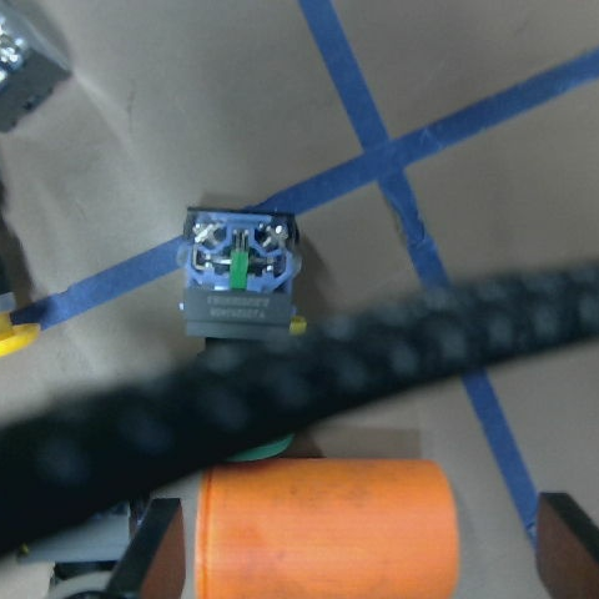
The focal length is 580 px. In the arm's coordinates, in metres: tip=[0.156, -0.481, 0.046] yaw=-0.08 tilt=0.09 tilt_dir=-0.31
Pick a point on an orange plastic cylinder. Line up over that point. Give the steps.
Orange plastic cylinder: at (295, 529)
Going straight down, the gripper lands at: (331, 432)
Error right in the image ≈ -0.016 m
Error up in the image ≈ -0.017 m
Image right, in the arm's axes = (cos(yaw), sin(yaw)) = (cos(-0.08), sin(-0.08)) = (0.997, -0.080)
Image up, in the arm's axes = (-sin(yaw), cos(yaw)) = (0.080, 0.997)
Move = error right × image right + error up × image up = -0.016 × (0.997, -0.080) + (-0.017) × (0.080, 0.997) = (-0.017, -0.016) m
Target = tip + move = (0.156, -0.481) + (-0.017, -0.016) = (0.139, -0.497) m
Length of the move = √((-0.017)² + (-0.016)²) = 0.023 m
Lined up before the move (within 0.02 m)? 0.023 ≥ 0.02, so no
